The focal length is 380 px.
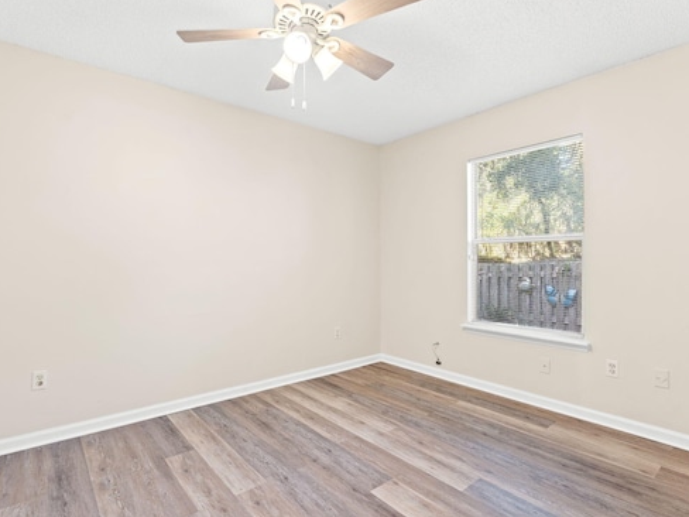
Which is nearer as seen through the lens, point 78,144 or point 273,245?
point 78,144

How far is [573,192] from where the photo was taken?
2.96 metres

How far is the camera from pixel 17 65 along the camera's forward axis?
219cm

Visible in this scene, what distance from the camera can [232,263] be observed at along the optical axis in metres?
3.14

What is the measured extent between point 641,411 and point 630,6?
241cm

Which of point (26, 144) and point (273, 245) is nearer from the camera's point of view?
point (26, 144)

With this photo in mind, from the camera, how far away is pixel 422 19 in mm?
2076

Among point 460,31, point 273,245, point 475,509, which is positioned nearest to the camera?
point 475,509

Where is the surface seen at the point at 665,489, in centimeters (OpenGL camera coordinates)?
(159, -115, -198)

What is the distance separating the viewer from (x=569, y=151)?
298cm

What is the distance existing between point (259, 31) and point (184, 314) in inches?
81.0

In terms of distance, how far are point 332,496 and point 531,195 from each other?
269 centimetres

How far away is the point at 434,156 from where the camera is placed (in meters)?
3.80

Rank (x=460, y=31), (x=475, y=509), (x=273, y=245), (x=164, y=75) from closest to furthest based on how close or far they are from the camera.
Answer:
(x=475, y=509) → (x=460, y=31) → (x=164, y=75) → (x=273, y=245)

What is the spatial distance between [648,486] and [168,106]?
12.4 ft

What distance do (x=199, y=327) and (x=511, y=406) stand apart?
254 centimetres

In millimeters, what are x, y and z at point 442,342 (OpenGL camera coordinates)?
(939, -816, -3716)

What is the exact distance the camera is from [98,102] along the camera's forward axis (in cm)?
249

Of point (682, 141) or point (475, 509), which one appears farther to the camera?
point (682, 141)

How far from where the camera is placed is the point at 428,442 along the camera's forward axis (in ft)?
7.92

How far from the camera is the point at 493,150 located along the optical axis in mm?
3331

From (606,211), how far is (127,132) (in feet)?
11.2

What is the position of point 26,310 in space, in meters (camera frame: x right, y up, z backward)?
(-1.97, -0.32, -2.21)
